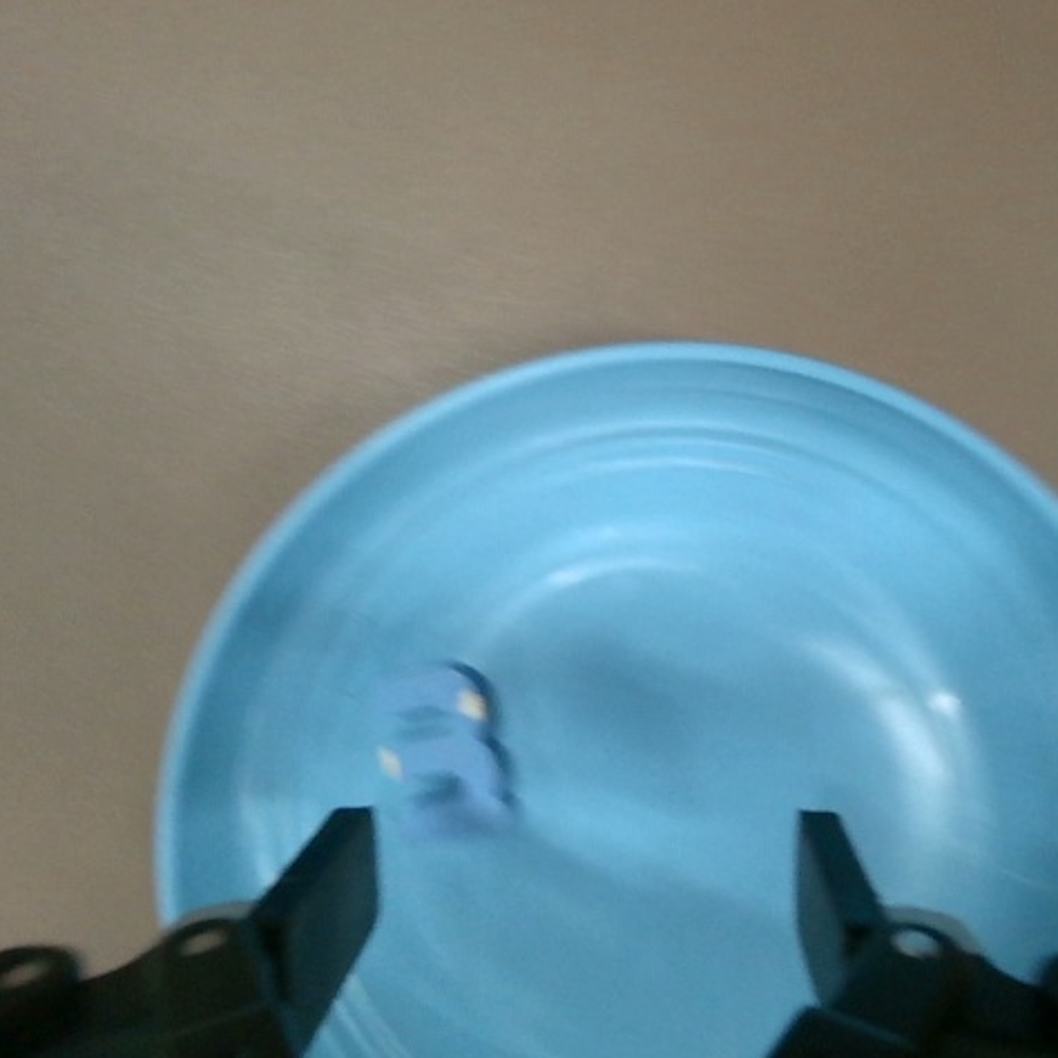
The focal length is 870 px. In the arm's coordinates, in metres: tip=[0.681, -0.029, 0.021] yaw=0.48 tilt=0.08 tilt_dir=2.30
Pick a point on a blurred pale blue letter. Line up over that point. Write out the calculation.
Blurred pale blue letter: pixel (445, 748)
Spot straight below the gripper: (593, 832)
Gap right in the picture: about -0.030 m
Gap up in the picture: about 0.021 m
Picture right, in the arm's axes = (cos(yaw), sin(yaw)) = (cos(0.48), sin(0.48)) = (0.887, 0.462)
Picture up, in the arm's axes = (-sin(yaw), cos(yaw)) = (-0.462, 0.887)
Move = gap right * picture right + gap up * picture up = -0.030 * (0.887, 0.462) + 0.021 * (-0.462, 0.887) = (-0.036, 0.005) m
New position = tip + move = (0.681, -0.029) + (-0.036, 0.005) = (0.645, -0.024) m
Length of the move = sqrt((-0.036)^2 + 0.005^2) = 0.036 m
Lined up to begin with (within 0.02 m)? 0.036 >= 0.02, so no
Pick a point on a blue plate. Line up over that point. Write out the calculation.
Blue plate: pixel (987, 579)
Spot straight below the gripper: (593, 832)
Gap right in the picture: about 0.081 m
Gap up in the picture: about 0.054 m
Picture right, in the arm's axes = (cos(yaw), sin(yaw)) = (cos(0.48), sin(0.48)) = (0.887, 0.462)
Picture up, in the arm's axes = (-sin(yaw), cos(yaw)) = (-0.462, 0.887)
Move = gap right * picture right + gap up * picture up = 0.081 * (0.887, 0.462) + 0.054 * (-0.462, 0.887) = (0.047, 0.085) m
New position = tip + move = (0.681, -0.029) + (0.047, 0.085) = (0.728, 0.056) m
Length of the move = sqrt(0.047^2 + 0.085^2) = 0.097 m
Lined up to begin with (within 0.02 m)? 0.097 >= 0.02, so no
